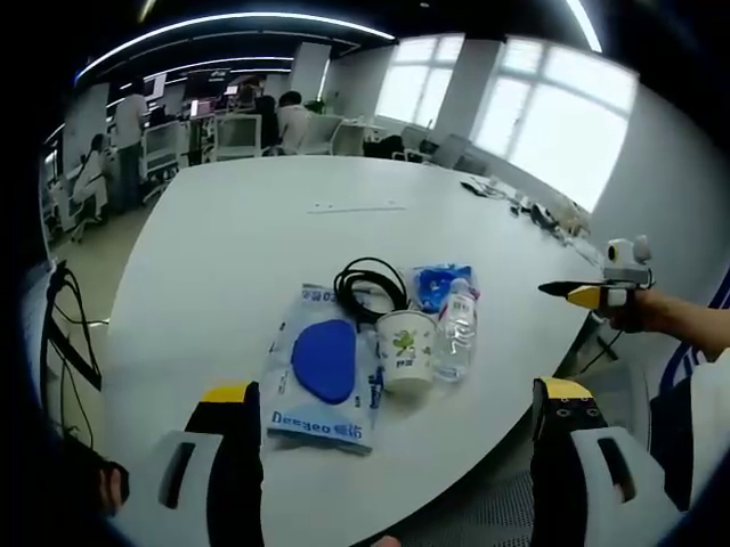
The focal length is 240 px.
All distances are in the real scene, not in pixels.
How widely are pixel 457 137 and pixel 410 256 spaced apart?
2093mm

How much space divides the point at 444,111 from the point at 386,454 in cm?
356.5

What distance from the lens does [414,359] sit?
0.241 metres

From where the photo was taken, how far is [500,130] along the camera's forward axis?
7.158 ft

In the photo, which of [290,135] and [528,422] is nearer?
[528,422]

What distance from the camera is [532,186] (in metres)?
2.113

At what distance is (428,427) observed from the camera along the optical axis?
0.235 metres

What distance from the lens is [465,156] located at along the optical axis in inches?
87.78

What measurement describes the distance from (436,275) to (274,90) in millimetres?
6160

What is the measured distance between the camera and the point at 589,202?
5.490ft

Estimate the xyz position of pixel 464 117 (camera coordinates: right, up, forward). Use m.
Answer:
(0.958, 2.082, 2.445)

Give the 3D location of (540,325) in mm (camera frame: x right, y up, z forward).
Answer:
(316, -91, 430)

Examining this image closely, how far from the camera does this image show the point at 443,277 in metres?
0.404

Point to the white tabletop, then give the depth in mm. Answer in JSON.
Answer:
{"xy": [251, 239], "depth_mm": 406}

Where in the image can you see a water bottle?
(454, 333)

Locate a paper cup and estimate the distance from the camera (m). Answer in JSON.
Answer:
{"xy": [405, 351], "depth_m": 0.247}

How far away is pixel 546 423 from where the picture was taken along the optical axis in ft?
0.219

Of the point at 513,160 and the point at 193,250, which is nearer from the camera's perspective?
the point at 193,250

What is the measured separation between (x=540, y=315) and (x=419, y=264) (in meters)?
0.296

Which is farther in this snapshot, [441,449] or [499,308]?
[499,308]
